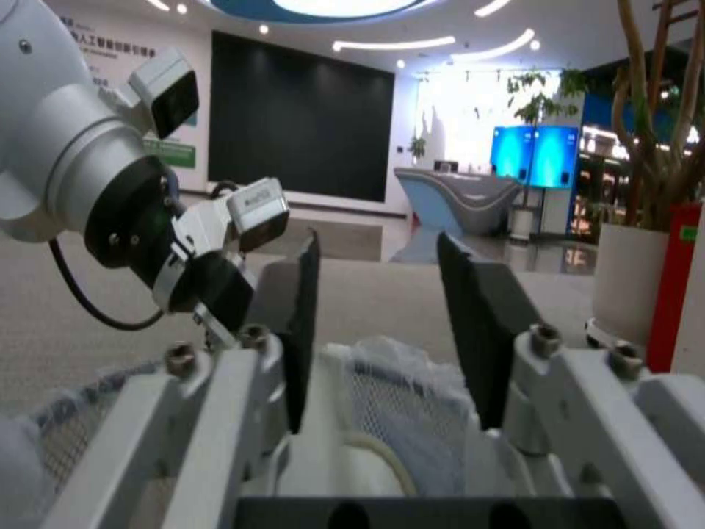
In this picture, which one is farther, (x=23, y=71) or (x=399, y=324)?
(x=399, y=324)

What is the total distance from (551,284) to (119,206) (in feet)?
11.463

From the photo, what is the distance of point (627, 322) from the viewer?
5.028 ft

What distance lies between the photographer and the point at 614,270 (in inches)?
61.71

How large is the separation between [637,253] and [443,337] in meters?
0.843

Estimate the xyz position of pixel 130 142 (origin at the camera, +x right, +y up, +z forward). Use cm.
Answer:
(-15.8, 6.6, 25.0)

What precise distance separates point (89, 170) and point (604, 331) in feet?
6.362

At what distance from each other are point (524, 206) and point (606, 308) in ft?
17.324

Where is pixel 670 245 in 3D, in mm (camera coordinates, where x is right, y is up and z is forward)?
(1219, 61, 1358)

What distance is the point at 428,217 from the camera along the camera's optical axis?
23.096 feet

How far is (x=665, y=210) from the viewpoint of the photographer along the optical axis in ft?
4.995

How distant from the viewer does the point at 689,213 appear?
1285 mm

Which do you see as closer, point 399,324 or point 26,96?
point 26,96

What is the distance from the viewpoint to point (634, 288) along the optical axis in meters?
1.503

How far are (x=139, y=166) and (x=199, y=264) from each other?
0.063 m

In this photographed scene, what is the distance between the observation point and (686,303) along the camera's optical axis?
119.0 centimetres

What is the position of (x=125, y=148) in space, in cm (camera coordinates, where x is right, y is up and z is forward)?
(-15.7, 6.1, 24.4)

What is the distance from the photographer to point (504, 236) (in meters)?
6.835

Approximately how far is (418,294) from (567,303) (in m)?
1.144

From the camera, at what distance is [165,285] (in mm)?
247
